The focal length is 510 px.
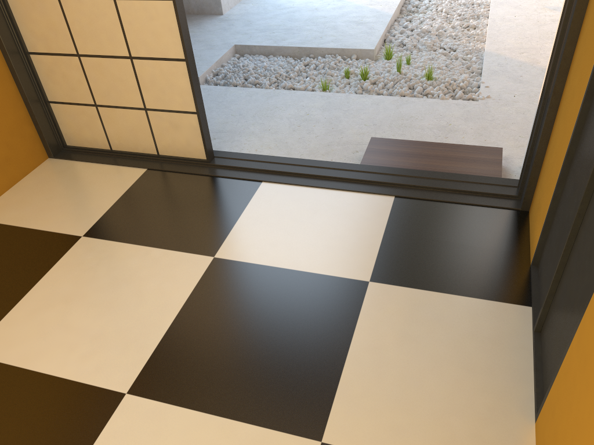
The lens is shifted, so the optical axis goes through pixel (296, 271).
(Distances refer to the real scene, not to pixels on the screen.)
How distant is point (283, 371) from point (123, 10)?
178 cm

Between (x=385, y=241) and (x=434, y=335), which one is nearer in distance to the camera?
(x=434, y=335)

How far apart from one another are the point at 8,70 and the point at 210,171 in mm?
1121

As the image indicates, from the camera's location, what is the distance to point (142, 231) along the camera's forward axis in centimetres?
233

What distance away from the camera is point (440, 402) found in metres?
1.57

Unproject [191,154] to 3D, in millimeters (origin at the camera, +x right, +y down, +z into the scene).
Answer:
(-564, -622, 2731)

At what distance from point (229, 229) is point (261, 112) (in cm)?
148

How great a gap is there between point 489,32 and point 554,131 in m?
2.88

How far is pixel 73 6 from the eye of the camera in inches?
93.0

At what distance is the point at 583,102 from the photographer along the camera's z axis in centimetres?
153

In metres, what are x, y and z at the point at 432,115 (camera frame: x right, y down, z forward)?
(0.86, -0.99, 3.26)

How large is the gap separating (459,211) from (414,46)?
2.49 meters

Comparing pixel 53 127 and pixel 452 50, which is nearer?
pixel 53 127

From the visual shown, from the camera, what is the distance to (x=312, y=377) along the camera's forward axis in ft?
5.48

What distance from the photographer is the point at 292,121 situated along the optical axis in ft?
10.9

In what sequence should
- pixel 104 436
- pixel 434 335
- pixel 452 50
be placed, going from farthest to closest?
pixel 452 50 → pixel 434 335 → pixel 104 436

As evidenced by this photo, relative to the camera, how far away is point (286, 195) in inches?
97.1

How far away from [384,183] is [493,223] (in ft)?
1.78

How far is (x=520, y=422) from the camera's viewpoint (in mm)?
1499

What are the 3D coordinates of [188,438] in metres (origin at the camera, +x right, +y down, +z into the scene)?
(-0.33, 0.51, 1.54)

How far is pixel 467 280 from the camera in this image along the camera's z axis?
6.40 feet

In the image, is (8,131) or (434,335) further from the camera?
(8,131)

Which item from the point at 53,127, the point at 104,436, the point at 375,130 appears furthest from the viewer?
the point at 375,130
